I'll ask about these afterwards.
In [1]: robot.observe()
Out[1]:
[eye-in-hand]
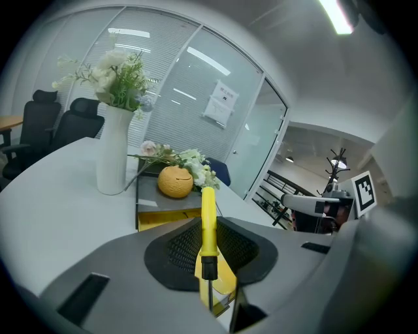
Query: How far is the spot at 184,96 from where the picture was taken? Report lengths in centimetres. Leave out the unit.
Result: 88.6
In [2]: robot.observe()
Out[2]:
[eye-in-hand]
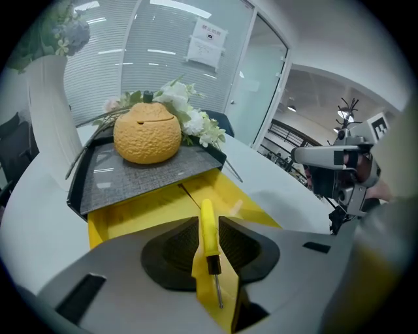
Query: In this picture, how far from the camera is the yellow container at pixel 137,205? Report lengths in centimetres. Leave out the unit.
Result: 12.6
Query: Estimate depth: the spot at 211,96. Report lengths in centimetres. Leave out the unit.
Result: 92.7
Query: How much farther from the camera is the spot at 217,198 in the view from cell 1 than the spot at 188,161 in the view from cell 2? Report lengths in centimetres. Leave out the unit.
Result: 32.2
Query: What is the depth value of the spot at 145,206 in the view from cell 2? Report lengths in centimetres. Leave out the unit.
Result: 12.9
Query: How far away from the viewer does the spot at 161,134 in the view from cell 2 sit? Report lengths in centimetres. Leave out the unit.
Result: 10.2
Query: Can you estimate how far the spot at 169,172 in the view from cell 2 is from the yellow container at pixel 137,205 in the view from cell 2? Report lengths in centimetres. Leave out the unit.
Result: 7.7
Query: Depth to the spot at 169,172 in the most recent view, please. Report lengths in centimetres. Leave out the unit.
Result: 12.2
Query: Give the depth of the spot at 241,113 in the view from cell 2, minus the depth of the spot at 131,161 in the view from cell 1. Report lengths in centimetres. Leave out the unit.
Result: 125.3
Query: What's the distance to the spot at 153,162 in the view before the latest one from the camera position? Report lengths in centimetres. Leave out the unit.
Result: 31.9
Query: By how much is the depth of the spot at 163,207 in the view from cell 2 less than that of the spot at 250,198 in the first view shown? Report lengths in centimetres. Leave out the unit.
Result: 182.4
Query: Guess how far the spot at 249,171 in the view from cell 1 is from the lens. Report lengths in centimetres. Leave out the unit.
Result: 196.7
